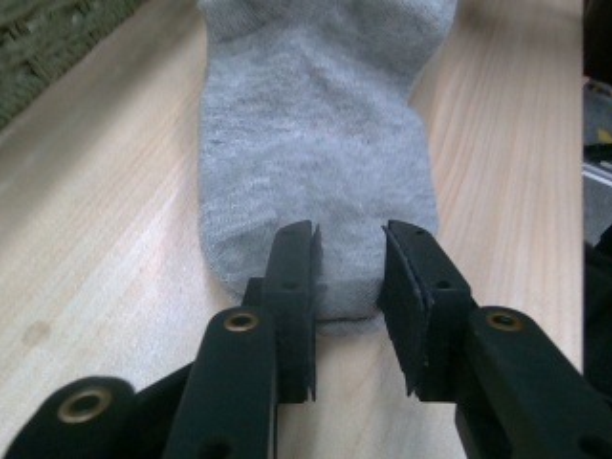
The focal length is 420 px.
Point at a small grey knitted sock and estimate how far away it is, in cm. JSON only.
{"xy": [314, 148], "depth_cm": 12.6}
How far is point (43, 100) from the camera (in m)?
0.138
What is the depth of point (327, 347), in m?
0.114
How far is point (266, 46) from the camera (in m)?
0.142
